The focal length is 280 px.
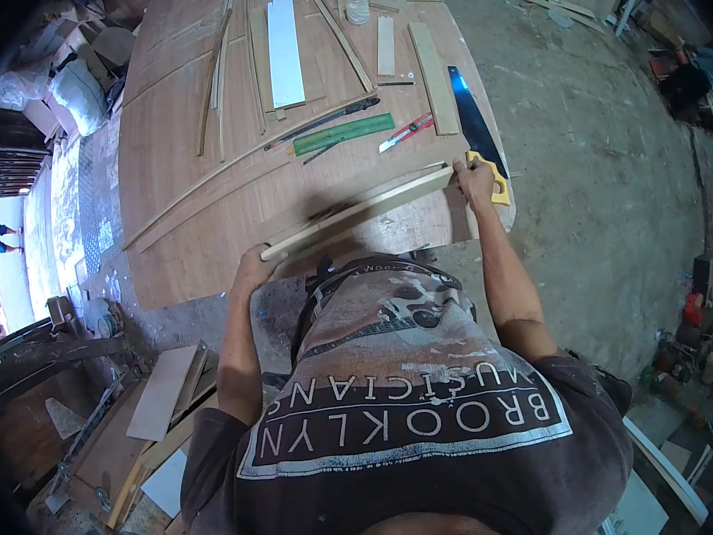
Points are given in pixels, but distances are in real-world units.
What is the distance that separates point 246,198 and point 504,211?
0.677 meters

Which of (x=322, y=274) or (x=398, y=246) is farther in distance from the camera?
(x=398, y=246)

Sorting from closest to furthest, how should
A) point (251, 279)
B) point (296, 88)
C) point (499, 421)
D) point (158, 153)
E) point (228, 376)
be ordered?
point (499, 421)
point (228, 376)
point (251, 279)
point (296, 88)
point (158, 153)

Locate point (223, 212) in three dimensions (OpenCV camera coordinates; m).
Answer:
(-0.362, -0.151, 0.677)

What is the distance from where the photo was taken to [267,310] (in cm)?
150.3

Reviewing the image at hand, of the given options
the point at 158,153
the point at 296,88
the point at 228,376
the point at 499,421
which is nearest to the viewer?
the point at 499,421

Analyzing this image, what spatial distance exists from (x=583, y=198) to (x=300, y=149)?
1.792m

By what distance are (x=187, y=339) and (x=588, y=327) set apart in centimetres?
289.9

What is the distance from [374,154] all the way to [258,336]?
1375 mm

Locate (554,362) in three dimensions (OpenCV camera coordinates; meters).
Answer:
(0.227, 0.108, 0.242)

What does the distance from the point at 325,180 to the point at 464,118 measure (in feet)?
1.307

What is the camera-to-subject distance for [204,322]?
1.569 meters

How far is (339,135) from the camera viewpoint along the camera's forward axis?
0.622 m

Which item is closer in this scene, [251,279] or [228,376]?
[228,376]

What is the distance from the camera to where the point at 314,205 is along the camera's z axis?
0.646 meters

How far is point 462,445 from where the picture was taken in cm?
15.1

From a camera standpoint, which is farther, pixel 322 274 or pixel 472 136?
pixel 472 136

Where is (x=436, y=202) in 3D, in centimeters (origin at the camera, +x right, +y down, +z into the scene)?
(19.6, -16.2, 64.4)

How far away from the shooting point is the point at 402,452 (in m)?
0.154

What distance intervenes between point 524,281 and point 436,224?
0.315 meters

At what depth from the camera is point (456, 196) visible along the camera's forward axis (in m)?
0.637

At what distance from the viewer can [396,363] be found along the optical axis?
244mm

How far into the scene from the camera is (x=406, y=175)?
2.055 feet
